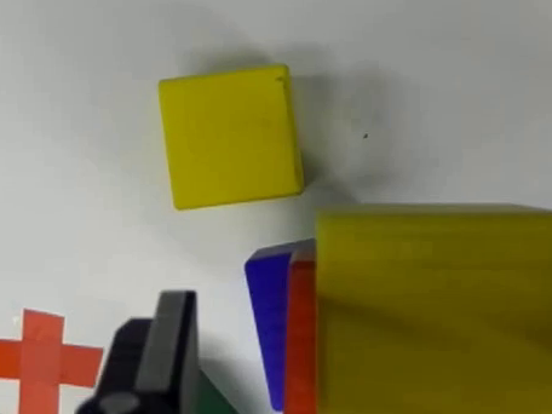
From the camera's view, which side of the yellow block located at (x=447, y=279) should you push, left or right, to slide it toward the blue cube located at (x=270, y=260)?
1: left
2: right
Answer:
2
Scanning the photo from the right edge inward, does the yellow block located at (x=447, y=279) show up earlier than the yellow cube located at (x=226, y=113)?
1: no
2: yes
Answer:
2
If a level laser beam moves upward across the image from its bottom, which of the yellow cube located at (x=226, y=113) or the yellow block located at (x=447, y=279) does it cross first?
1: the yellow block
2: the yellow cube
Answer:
1
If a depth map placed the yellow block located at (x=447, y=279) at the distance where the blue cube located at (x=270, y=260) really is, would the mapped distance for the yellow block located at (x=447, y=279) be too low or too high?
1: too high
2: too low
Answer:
1
